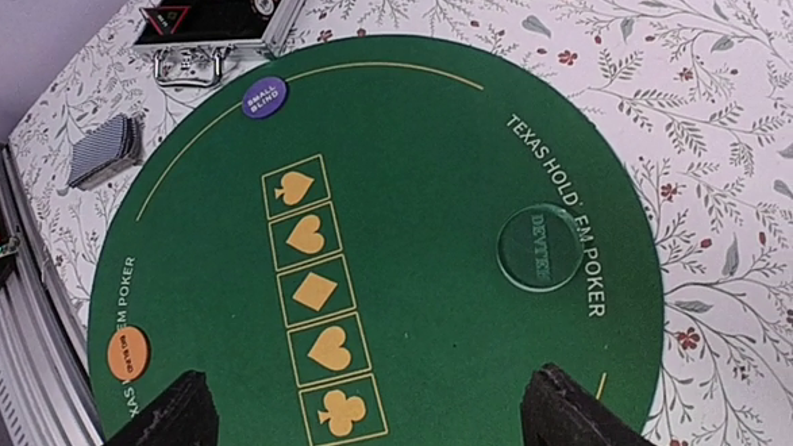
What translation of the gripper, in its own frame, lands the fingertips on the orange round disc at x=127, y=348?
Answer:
left 20.4 cm, then down 20.5 cm, then forward 17.7 cm
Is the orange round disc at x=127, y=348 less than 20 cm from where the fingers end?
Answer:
no
